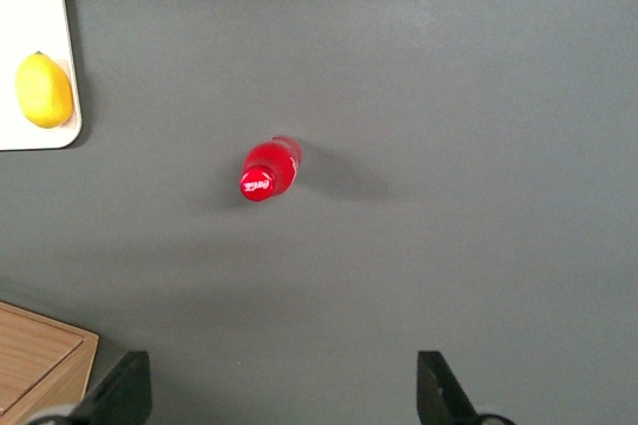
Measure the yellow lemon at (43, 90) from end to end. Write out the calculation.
Real size ≈ 8.3 cm
Endpoints: (33, 53), (54, 127)
Size in the image = sqrt((54 - 33)^2 + (127 - 53)^2) = 77 px
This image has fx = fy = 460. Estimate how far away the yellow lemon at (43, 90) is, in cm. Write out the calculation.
Depth = focal length * real size / size in the image = 460 * 8.3 / 77 = 49.6 cm
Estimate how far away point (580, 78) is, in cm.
52.5
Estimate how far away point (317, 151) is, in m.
0.55
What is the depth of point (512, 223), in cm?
56.5
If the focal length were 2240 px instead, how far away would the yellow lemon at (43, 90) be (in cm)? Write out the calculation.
Depth = focal length * real size / size in the image = 2240 * 8.3 / 77 = 241.5 cm
